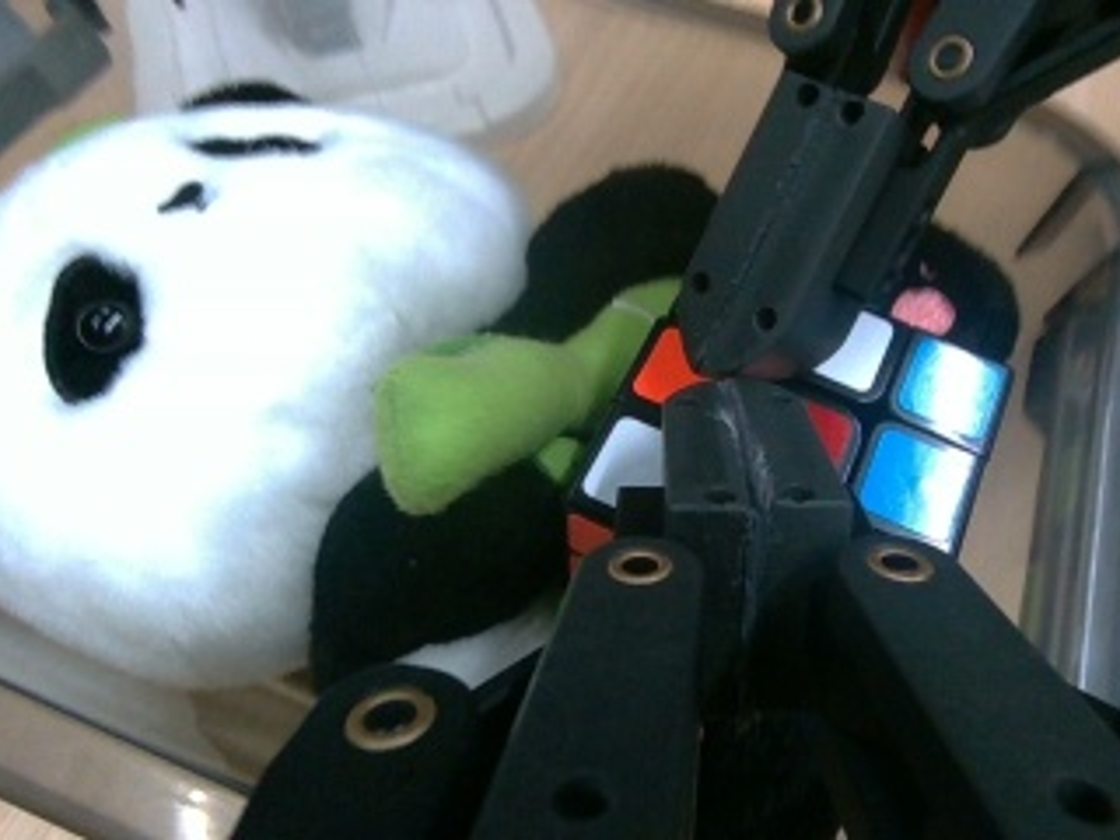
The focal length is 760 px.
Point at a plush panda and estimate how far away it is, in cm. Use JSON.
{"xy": [253, 243], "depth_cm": 13.2}
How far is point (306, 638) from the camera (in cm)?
13.8
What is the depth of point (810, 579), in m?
0.076
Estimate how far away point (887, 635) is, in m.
0.061
